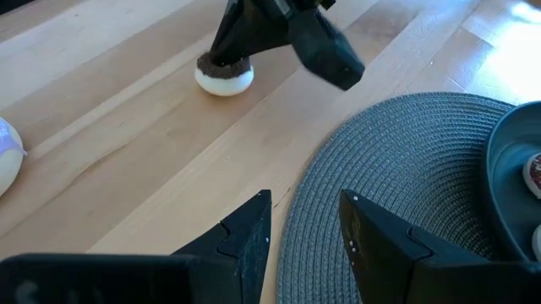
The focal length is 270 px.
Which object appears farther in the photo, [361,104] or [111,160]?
[361,104]

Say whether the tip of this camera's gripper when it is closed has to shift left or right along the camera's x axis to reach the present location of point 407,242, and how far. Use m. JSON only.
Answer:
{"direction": "right", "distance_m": 0.022}

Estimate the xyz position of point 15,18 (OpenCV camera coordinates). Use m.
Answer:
(-0.244, -0.130, 0.258)

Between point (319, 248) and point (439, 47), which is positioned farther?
point (439, 47)

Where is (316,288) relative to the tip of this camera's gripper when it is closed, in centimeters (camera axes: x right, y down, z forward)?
(2.1, 7.5, 8.3)

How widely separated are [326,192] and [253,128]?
8.4 cm

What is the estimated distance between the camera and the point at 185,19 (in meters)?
0.289

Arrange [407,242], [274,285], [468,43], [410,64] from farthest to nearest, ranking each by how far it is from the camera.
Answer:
[468,43] → [410,64] → [274,285] → [407,242]

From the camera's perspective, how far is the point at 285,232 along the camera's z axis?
0.207 m

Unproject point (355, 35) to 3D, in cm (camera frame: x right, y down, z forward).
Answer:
(9.6, -13.8, 31.7)

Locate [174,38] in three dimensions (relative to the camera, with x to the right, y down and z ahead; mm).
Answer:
(-100, -118, 276)

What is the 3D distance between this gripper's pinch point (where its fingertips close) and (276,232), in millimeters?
106

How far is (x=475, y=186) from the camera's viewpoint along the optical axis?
0.804ft

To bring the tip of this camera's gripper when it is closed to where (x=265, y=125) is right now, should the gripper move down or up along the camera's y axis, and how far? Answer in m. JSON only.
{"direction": "up", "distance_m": 0.045}

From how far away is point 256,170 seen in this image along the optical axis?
22.7 centimetres

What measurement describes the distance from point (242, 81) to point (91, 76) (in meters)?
0.135

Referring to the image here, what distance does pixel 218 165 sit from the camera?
224 mm

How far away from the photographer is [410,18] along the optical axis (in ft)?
1.141

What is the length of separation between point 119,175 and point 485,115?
351 millimetres

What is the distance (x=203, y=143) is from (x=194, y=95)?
0.051 m

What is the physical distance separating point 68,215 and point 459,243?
0.299m

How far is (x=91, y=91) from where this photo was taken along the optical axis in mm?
236

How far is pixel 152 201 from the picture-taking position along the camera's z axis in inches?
8.04

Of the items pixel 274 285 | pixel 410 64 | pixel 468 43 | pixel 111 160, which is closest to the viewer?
pixel 274 285

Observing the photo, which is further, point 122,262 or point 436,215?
point 436,215

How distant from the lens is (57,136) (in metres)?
0.215

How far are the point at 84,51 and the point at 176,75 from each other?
88 mm
